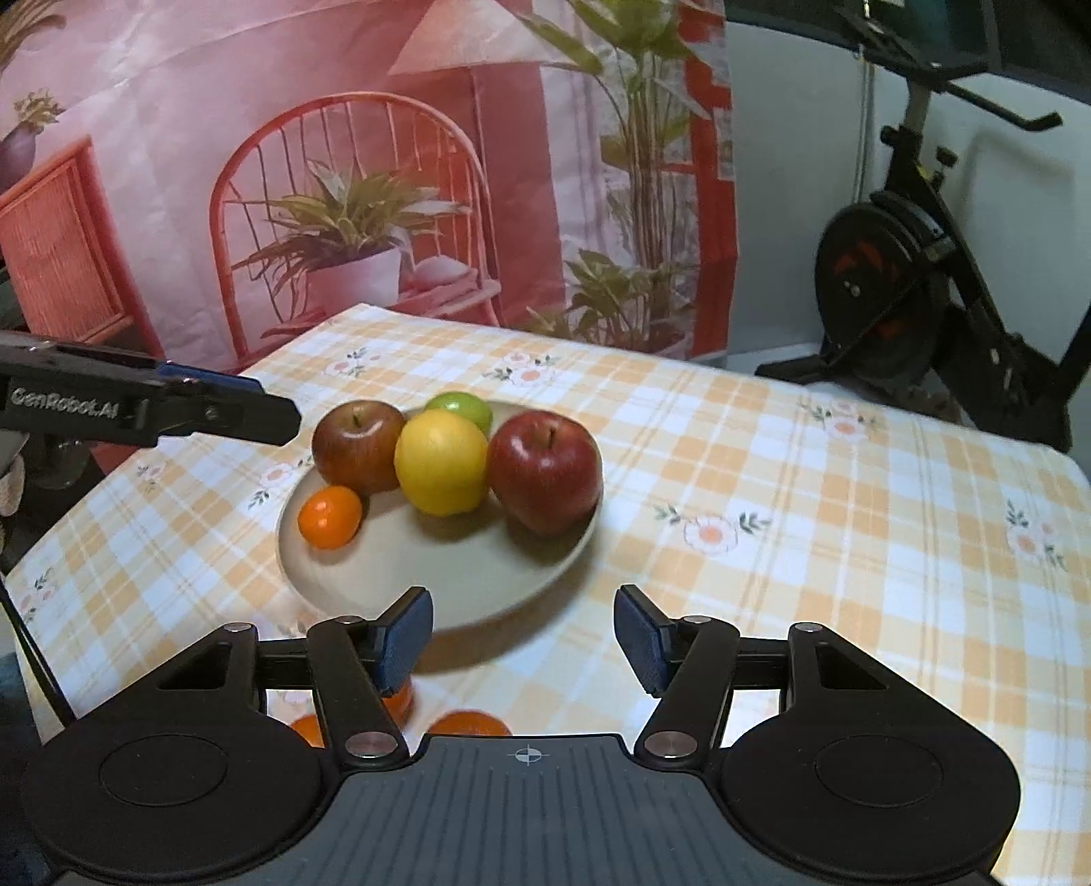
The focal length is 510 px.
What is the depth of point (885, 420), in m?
0.331
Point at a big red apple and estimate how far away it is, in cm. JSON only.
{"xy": [543, 456], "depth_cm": 25.4}
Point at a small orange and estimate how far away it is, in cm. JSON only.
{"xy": [331, 515], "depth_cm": 28.2}
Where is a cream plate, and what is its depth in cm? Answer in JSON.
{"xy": [479, 564], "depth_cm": 27.4}
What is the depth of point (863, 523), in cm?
25.7
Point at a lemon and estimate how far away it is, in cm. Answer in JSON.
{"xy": [441, 447], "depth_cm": 27.6}
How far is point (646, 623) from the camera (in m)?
0.109
